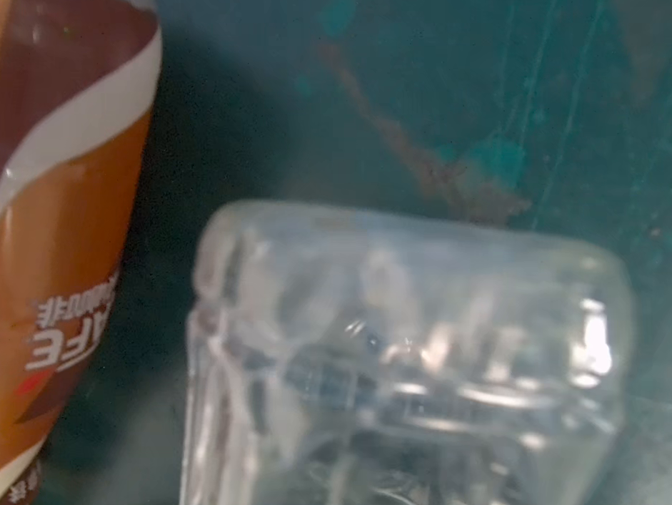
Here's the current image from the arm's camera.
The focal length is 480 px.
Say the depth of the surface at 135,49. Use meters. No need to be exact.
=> About 0.09m
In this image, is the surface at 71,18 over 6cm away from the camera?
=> Yep
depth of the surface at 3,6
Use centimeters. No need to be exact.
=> About 7cm
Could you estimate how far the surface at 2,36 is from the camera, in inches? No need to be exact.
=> About 3in
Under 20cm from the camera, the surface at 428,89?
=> Yep
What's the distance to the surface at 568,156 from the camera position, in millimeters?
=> About 98mm
